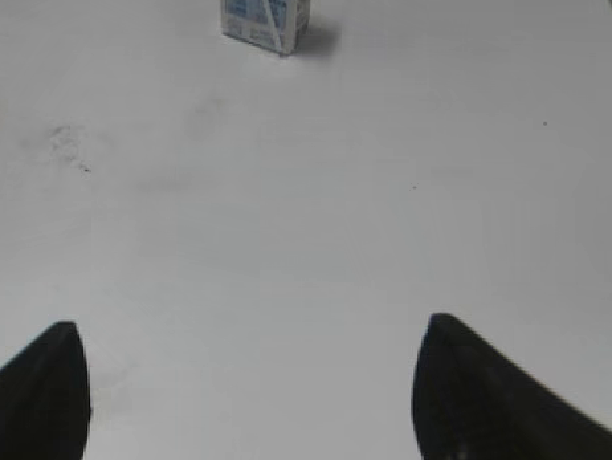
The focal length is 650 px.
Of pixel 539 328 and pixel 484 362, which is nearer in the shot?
pixel 484 362

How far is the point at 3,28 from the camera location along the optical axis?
20.03 inches

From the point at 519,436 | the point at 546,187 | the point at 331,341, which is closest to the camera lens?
the point at 519,436

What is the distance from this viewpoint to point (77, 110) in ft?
1.508

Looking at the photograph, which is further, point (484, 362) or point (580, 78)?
point (580, 78)

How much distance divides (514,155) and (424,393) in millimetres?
359

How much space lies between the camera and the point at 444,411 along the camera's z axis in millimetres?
109

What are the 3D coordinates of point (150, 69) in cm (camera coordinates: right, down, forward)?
(-11.8, -12.1, 48.7)

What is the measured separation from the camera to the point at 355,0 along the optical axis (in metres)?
0.540

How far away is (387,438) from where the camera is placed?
335mm

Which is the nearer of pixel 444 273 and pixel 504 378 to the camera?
pixel 504 378

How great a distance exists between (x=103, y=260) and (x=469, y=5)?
1.168 feet

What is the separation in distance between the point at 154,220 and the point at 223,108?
10.8 centimetres

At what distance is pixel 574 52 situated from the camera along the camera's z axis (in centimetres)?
50.9

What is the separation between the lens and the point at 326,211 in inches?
16.41

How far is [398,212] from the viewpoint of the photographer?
41.8 cm

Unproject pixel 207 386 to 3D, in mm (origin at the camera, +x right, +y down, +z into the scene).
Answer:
(-53, 84, 346)

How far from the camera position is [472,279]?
15.39 inches

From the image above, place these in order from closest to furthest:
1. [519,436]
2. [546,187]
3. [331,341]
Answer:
[519,436] → [331,341] → [546,187]

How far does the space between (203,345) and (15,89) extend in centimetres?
25.5

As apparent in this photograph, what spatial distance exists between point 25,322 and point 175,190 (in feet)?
0.406

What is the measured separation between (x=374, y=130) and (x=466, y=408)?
1.220ft

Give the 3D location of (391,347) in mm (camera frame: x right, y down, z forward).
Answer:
(47, 65, 363)
